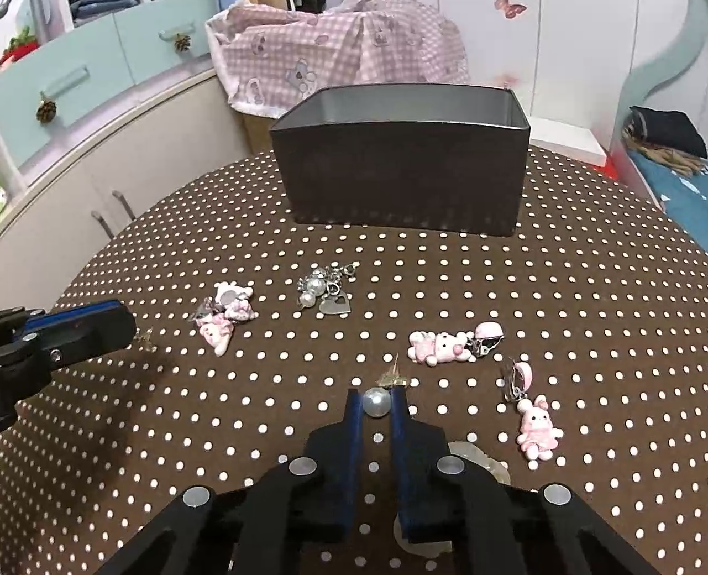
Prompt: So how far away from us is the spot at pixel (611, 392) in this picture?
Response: 11.1 cm.

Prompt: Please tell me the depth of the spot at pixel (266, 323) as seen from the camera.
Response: 16.8 cm.

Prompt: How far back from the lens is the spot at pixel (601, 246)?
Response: 17.1 cm.

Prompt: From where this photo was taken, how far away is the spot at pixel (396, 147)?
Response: 16.6 cm.

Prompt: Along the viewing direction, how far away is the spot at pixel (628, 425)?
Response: 9.9 cm.

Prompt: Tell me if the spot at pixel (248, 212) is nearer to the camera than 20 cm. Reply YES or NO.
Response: NO.

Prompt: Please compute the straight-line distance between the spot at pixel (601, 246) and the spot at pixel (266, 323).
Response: 20.3 cm.

